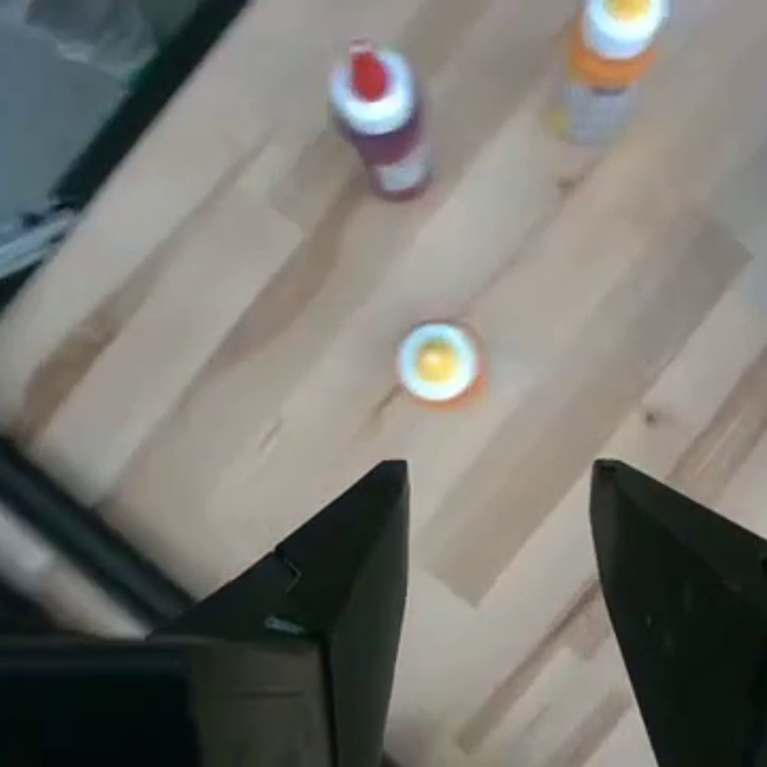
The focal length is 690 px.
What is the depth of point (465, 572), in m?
0.334
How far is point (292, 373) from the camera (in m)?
0.340
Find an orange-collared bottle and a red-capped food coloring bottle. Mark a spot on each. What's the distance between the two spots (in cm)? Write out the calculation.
Orange-collared bottle: at (610, 50), depth ≈ 25.0 cm
Red-capped food coloring bottle: at (373, 88), depth ≈ 24.0 cm
Gap across the image ≈ 8.7 cm
Depth gap = 25.0 - 24.0 = 1.0 cm
Straight-line distance = √(gap across the image² + depth gap²) = √(8.7² + 1.0²) = 8.8 cm
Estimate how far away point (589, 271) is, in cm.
33.5
